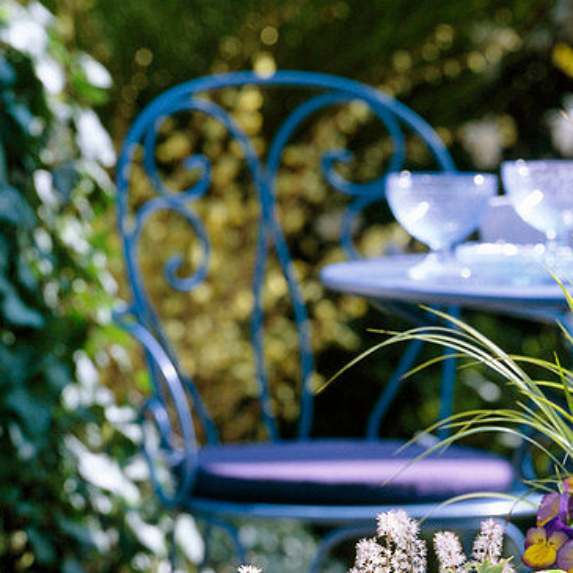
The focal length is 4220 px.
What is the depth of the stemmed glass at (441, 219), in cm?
643.1
